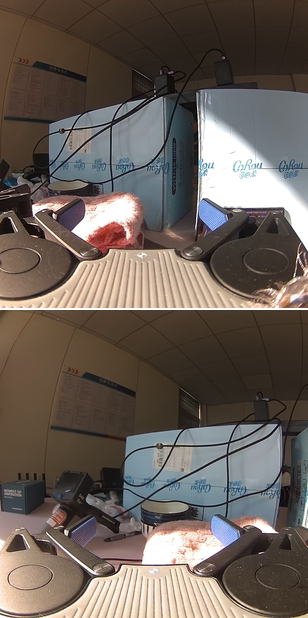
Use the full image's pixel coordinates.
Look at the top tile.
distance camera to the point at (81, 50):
2.15 meters.
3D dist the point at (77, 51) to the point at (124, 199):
2.61 meters.
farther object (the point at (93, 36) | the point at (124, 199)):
The point at (93, 36).
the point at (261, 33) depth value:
1.81 meters.
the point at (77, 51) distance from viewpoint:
2.08 meters.
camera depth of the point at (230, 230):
0.07 meters.
